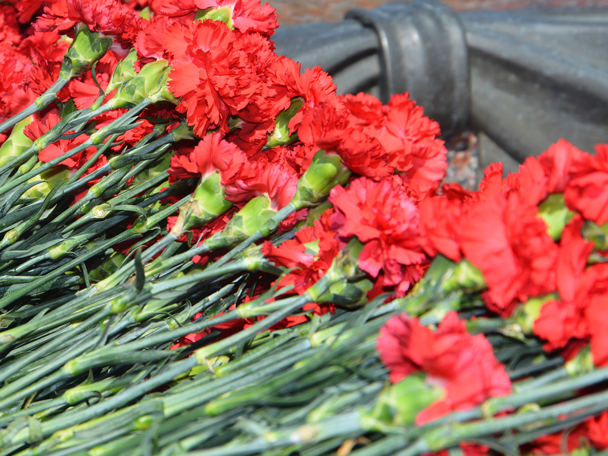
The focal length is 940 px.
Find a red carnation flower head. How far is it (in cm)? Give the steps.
Pixel: (213, 71)
Endpoints: (145, 23), (272, 115)
Size in pixels = √((272 - 145)² + (115 - 23)²) = 157 px
True size ≈ 8.1 cm
Depth = focal length · true size / size in pixels = 940 · 8.1 / 157 = 48.5 cm
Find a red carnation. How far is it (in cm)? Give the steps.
Pixel: (442, 362)
Endpoints: (380, 331), (507, 394)
Size in pixels = √((507 - 380)² + (394 - 331)²) = 142 px
True size ≈ 5.7 cm
Depth = focal length · true size / size in pixels = 940 · 5.7 / 142 = 37.7 cm
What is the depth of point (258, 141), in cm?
51.8
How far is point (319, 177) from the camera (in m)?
0.462
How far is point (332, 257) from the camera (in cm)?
44.3
